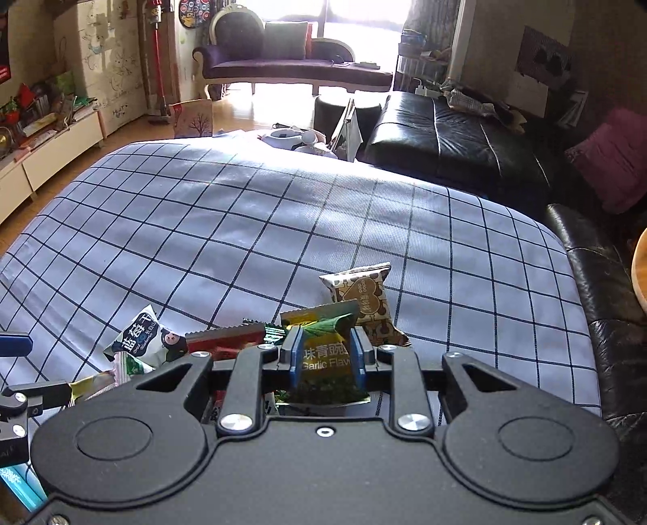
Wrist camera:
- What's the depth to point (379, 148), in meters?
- 1.007 m.
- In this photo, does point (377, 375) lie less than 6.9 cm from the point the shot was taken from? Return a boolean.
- False
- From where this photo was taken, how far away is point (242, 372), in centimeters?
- 7.8 cm.
